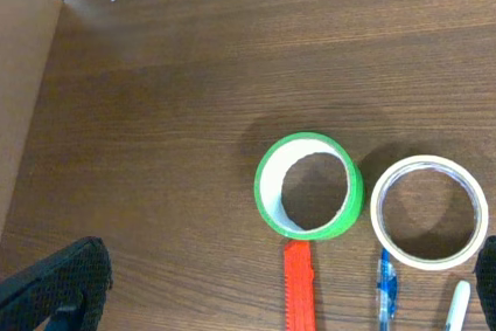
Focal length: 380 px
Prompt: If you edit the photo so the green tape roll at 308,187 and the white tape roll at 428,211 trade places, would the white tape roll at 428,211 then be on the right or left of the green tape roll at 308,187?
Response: left

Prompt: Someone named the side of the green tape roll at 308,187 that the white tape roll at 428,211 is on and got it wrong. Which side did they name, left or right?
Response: left

